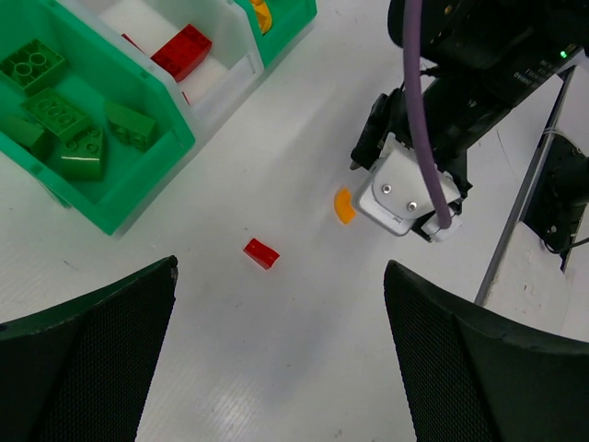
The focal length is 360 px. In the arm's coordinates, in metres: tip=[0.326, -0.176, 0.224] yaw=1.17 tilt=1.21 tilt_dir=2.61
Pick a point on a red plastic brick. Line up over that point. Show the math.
Red plastic brick: pixel (187, 50)
Where the gripper would land: (217, 306)
Gap right in the image ≈ -0.054 m
Gap up in the image ≈ 0.261 m
Image right, in the arm's axes = (cos(yaw), sin(yaw)) = (cos(1.17), sin(1.17)) = (0.390, 0.921)
Image up, in the arm's axes = (-sin(yaw), cos(yaw)) = (-0.921, 0.390)
Move = gap right · image right + gap up · image up = -0.054 · (0.390, 0.921) + 0.261 · (-0.921, 0.390) = (-0.261, 0.052) m
Goal = tip + move = (0.326, -0.176) + (-0.261, 0.052) = (0.065, -0.124) m
Distance to move = √((-0.261)² + 0.052²) = 0.266 m
Already lined up (within 0.02 m)? 0.266 ≥ 0.02, so no
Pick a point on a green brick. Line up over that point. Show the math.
Green brick: pixel (64, 120)
Where the gripper would land: (217, 306)
Gap right in the image ≈ -0.149 m
Gap up in the image ≈ 0.153 m
Image right, in the arm's axes = (cos(yaw), sin(yaw)) = (cos(1.17), sin(1.17)) = (0.390, 0.921)
Image up, in the arm's axes = (-sin(yaw), cos(yaw)) = (-0.921, 0.390)
Move = gap right · image right + gap up · image up = -0.149 · (0.390, 0.921) + 0.153 · (-0.921, 0.390) = (-0.199, -0.078) m
Goal = tip + move = (0.326, -0.176) + (-0.199, -0.078) = (0.127, -0.254) m
Distance to move = √((-0.199)² + (-0.078)²) = 0.214 m
Already lined up (within 0.02 m)? 0.214 ≥ 0.02, so no
